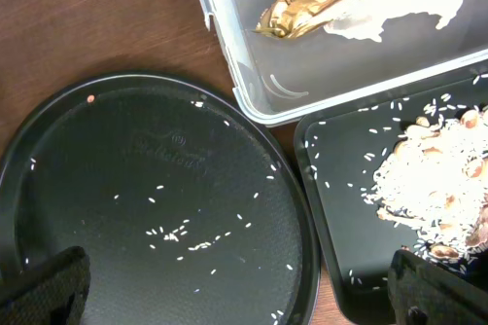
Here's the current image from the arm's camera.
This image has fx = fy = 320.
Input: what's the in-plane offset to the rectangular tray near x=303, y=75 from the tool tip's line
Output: Right 0.059 metres, then up 0.013 metres.
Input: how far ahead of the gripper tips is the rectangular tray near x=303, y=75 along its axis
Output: About 0.220 metres.
